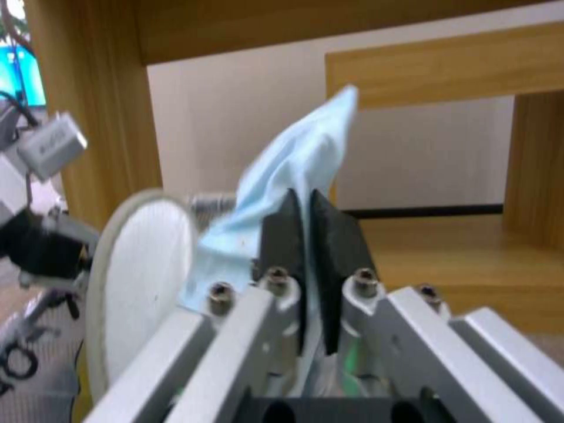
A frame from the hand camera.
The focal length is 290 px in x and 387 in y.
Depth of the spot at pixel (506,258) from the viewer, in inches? Its depth is about 29.5in.
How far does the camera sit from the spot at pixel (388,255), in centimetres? The spot at pixel (388,255) sits about 82.4cm away.
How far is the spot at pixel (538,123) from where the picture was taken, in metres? Maybe 0.791m.
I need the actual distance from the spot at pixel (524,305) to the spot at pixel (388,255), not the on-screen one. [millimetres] Approximately 312mm.
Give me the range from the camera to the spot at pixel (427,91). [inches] Estimated at 23.2in.
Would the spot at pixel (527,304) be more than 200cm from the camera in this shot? No.
